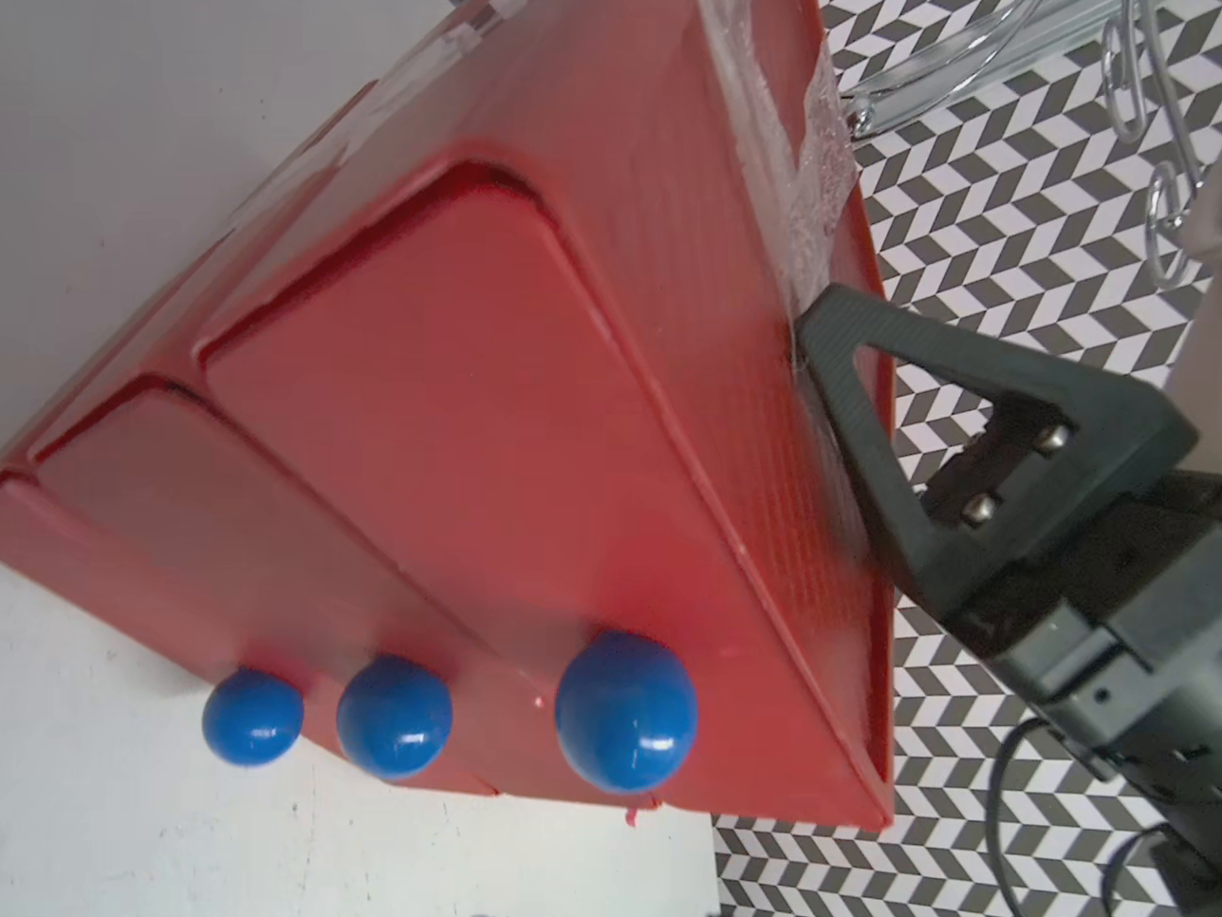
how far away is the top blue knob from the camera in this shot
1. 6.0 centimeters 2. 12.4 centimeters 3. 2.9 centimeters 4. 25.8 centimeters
2
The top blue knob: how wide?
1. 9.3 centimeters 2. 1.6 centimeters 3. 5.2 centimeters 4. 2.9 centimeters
4
